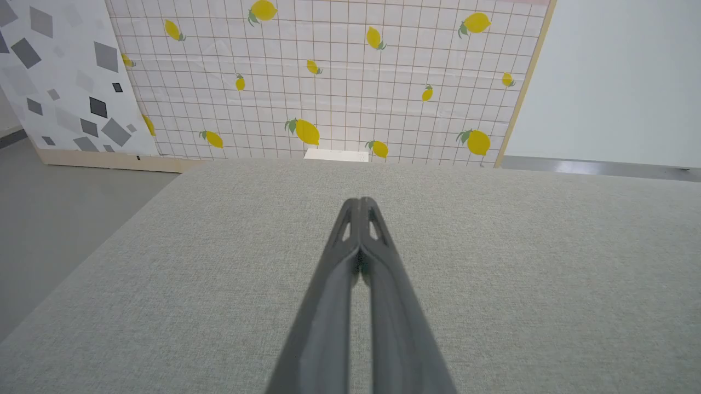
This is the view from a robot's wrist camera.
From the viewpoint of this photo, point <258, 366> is 18 cm away.
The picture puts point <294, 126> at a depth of 93 cm.
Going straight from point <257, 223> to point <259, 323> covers 13 cm.
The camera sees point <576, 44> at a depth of 90 cm.
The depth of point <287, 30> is 77 cm.
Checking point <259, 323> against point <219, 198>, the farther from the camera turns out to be point <219, 198>.
